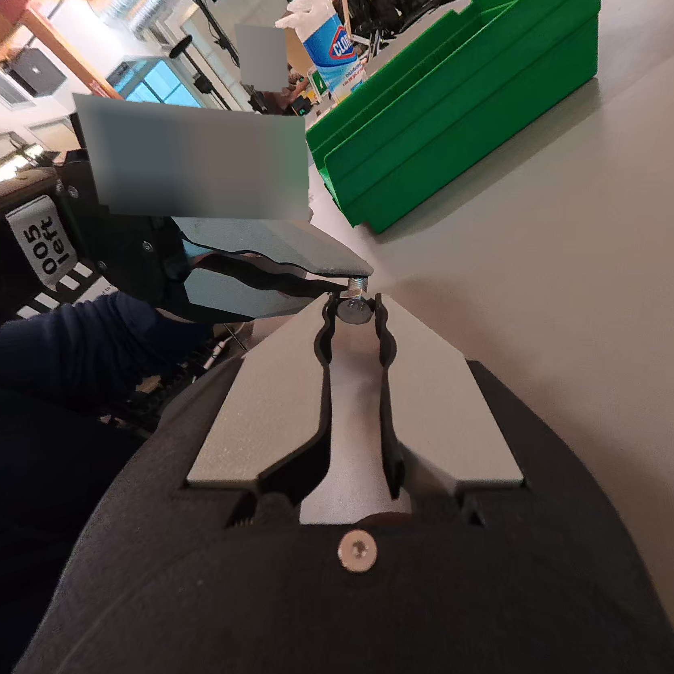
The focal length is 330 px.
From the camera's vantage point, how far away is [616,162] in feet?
0.720

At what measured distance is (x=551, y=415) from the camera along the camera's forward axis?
152mm

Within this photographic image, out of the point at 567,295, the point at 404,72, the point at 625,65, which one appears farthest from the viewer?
the point at 404,72

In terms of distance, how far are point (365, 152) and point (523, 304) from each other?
0.678 feet

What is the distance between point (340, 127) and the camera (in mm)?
464

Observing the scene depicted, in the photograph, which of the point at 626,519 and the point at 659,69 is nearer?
the point at 626,519

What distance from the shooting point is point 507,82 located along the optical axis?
0.937 feet

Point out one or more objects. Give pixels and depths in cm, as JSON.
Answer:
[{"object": "green bin", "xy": [472, 116], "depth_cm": 29.9}, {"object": "tabletop", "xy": [597, 275], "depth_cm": 17.9}]

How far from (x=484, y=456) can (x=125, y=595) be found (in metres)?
0.064

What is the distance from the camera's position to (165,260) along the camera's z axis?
0.181 meters

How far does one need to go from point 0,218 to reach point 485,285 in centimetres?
26.0

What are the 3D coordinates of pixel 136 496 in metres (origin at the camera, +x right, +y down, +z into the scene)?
(-0.037, 0.029, 0.064)

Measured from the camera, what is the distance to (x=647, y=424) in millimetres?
128

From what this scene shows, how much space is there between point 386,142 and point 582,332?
0.241 meters

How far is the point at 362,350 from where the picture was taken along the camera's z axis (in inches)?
10.40

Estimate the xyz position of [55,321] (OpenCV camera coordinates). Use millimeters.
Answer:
(-308, -19, 378)

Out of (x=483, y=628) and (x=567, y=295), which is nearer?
(x=483, y=628)

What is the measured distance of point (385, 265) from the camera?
1.052ft
